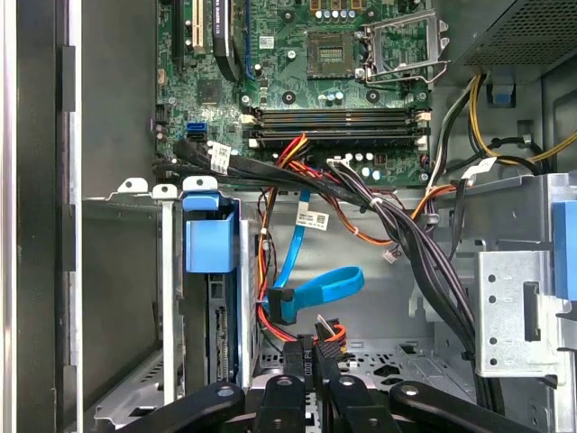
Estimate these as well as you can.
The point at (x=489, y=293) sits 0.17 m from the camera.
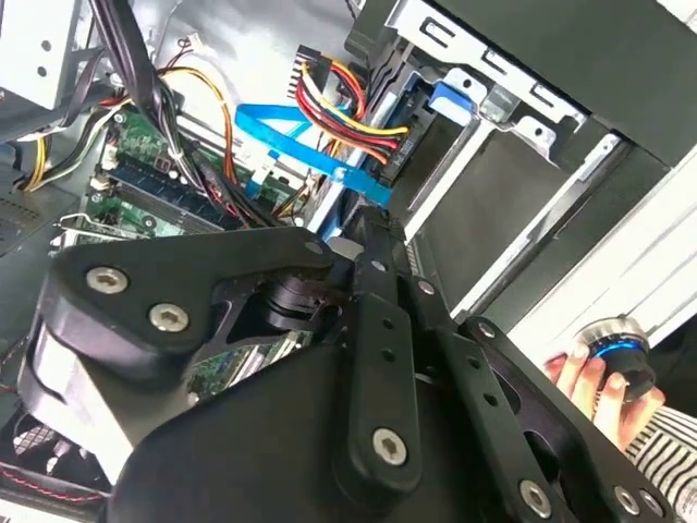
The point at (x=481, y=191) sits 0.29 m from the camera.
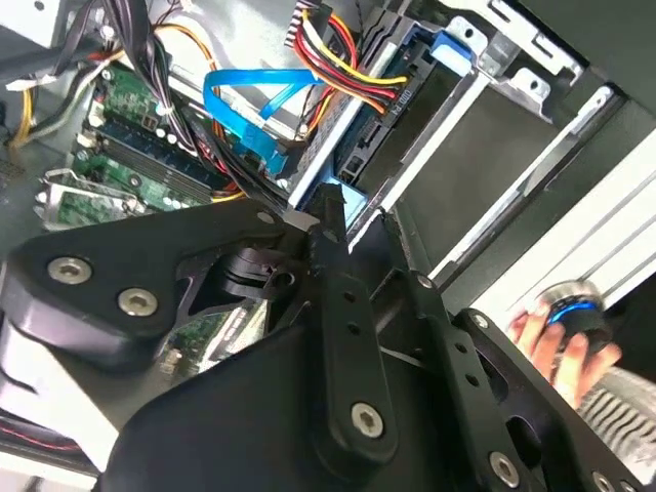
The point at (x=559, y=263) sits 0.41 m from the camera.
